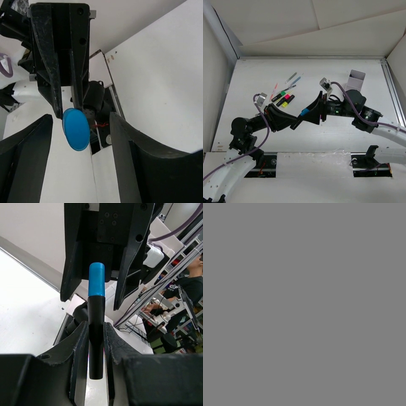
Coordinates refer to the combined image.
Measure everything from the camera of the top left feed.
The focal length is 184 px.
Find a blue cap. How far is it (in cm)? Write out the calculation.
Pixel: (75, 129)
Edges: (70, 108), (82, 150)
Size in the image = sqrt((82 - 70)**2 + (150 - 108)**2) = 44 px
Physical size ~ 2.8 cm
Depth = focal length * physical size / size in the image = 184 * 2.8 / 44 = 11.7 cm
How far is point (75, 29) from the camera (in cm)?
19.9
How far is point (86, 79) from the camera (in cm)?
23.4
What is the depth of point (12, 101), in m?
0.539
